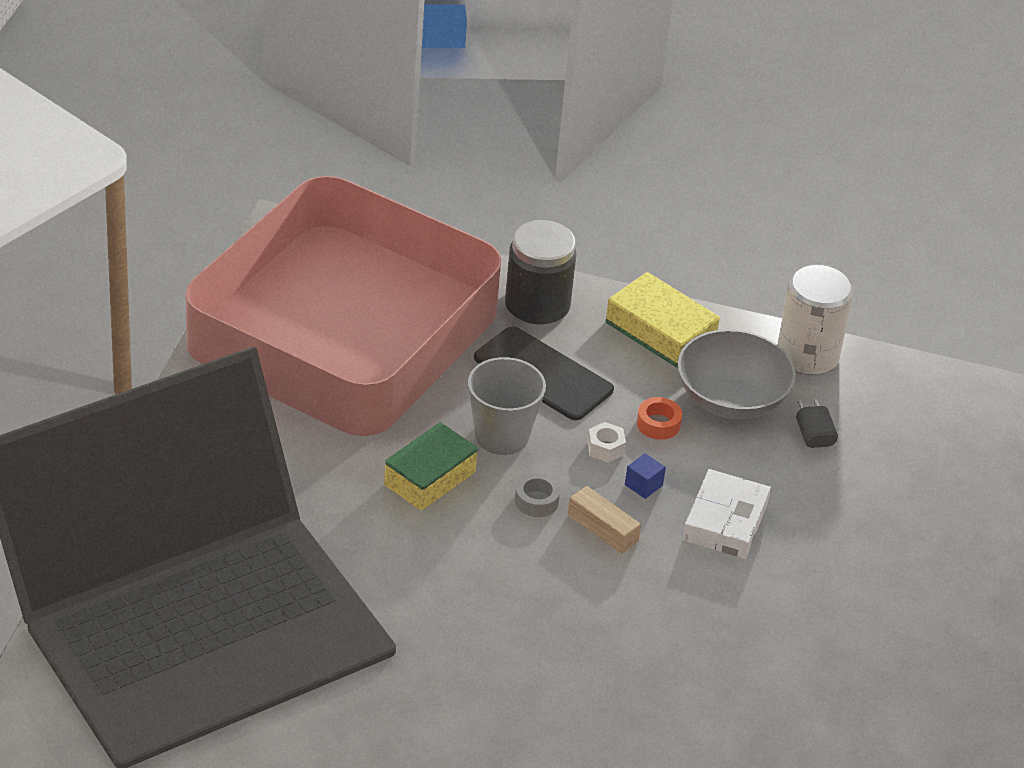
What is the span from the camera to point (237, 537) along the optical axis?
2739 millimetres

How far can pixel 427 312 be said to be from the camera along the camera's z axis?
3045mm

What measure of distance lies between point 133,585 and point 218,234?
1770 millimetres

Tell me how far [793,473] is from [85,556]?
2.576 feet

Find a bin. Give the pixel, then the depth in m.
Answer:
(345, 302), 3.047 m

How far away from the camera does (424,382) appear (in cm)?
293.6

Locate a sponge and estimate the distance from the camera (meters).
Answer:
(658, 317), 3.014 meters

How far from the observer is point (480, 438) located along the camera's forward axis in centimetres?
287.8

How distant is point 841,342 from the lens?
300.1cm

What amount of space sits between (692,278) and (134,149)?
3.275 ft

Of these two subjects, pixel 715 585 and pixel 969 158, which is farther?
pixel 969 158

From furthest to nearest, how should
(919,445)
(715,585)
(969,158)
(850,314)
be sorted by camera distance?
(969,158), (850,314), (919,445), (715,585)

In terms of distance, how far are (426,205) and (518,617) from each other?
187.1cm

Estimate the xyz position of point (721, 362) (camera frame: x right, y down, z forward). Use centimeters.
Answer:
(24.1, -2.5, 300.2)

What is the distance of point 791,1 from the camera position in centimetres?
502.8

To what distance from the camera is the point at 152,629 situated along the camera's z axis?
2641 millimetres

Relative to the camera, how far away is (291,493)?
276.4 cm

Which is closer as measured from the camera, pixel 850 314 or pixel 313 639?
pixel 313 639

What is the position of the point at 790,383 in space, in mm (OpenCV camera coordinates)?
(314, -1, 2945)
